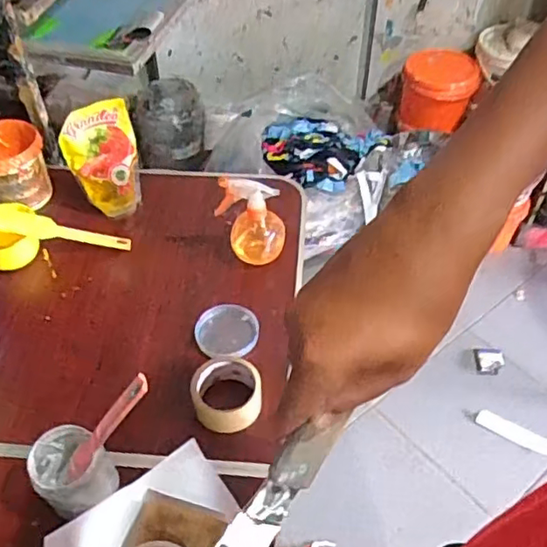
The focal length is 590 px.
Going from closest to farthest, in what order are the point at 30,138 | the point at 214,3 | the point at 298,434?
the point at 298,434 → the point at 30,138 → the point at 214,3

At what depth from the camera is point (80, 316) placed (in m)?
0.91

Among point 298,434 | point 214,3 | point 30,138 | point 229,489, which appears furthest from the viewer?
point 214,3

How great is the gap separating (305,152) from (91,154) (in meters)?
0.88

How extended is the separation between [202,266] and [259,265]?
0.315ft

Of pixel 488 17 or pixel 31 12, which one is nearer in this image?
pixel 31 12

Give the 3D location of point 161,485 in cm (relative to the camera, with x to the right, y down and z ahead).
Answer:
(-13.9, 26.3, 72.6)

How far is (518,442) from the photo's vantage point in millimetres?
1485

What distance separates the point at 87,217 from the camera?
1.06 meters

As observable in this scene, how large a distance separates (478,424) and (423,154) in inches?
29.59

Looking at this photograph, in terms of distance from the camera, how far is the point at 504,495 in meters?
1.41

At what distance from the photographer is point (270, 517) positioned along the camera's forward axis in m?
0.34

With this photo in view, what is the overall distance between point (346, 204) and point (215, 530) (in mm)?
1178

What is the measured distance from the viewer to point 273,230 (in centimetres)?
95.6

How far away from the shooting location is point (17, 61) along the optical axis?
121.5 cm

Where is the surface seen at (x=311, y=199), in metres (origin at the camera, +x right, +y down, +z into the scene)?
(0.108, -0.210, 1.689)

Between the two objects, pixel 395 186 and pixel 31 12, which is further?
pixel 395 186

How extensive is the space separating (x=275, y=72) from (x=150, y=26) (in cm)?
95.5

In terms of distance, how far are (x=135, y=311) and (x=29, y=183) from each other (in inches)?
12.95

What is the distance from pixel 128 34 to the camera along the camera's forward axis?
1.26 metres

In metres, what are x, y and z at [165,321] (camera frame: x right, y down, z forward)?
(-0.165, 0.074, 0.897)

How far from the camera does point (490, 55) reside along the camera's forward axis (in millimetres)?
1654

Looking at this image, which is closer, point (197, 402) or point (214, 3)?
point (197, 402)
